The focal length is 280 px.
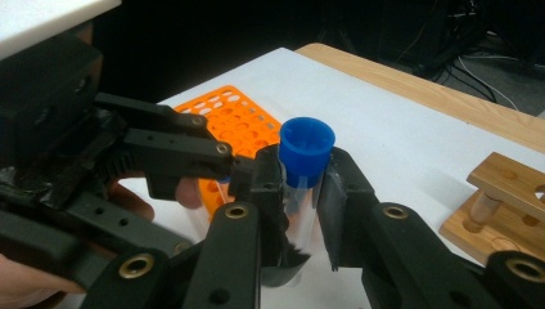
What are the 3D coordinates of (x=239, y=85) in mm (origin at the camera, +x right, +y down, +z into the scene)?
(-60, -128, 522)

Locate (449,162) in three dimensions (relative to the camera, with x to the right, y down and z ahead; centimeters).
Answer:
(20.5, 1.0, 32.2)

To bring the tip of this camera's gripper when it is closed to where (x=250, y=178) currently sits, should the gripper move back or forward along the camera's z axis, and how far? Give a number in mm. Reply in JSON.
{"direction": "forward", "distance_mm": 23}

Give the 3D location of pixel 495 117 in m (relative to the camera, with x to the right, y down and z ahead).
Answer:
(0.319, -0.052, 0.396)

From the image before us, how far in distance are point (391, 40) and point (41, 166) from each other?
1634mm

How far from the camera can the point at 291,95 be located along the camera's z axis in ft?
1.553

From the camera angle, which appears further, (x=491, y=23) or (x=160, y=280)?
(x=491, y=23)

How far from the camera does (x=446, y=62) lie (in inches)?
62.61

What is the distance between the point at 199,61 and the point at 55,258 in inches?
45.25

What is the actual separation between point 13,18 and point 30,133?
38 mm

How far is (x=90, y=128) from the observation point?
0.418 ft

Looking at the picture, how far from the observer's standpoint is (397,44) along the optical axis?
57.02 inches

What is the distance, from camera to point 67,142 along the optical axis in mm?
120

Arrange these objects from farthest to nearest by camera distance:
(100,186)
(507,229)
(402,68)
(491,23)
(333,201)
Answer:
(491,23) > (402,68) > (507,229) > (100,186) > (333,201)

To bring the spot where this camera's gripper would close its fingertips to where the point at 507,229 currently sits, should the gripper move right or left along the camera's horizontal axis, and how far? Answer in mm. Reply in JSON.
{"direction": "right", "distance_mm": 195}

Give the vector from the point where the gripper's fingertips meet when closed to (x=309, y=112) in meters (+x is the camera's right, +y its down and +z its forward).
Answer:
(0.048, -0.070, 0.320)

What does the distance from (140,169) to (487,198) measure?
246 millimetres

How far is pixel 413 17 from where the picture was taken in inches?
52.59

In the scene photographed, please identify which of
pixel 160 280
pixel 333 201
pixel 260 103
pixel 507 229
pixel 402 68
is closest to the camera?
pixel 160 280

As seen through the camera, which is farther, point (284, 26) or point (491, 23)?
point (491, 23)

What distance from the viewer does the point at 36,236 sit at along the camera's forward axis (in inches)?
3.65

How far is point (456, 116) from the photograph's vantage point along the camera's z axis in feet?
1.340

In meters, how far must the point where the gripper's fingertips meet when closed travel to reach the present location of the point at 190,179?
0.078

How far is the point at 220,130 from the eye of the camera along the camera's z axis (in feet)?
1.142

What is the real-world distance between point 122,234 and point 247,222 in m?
0.061

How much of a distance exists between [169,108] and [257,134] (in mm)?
186

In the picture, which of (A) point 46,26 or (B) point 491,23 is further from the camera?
(B) point 491,23
